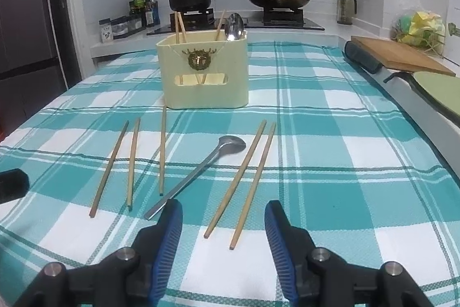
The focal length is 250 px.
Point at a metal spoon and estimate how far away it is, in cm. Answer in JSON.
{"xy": [229, 144], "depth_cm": 33.2}
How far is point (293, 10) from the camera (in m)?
1.012
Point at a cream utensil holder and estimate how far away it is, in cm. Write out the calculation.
Pixel: (222, 61)
Opposite edges: (160, 70), (248, 68)
Apparent size = √((248 − 160)² + (70 − 68)²) = 88 px
Actual size ≈ 15.5 cm
Depth = focal length × actual size ÷ apparent size = 250 × 15.5 ÷ 88 = 44.0 cm
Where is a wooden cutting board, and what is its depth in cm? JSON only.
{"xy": [395, 55], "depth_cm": 48.5}
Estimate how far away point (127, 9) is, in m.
1.216
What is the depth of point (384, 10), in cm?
76.9
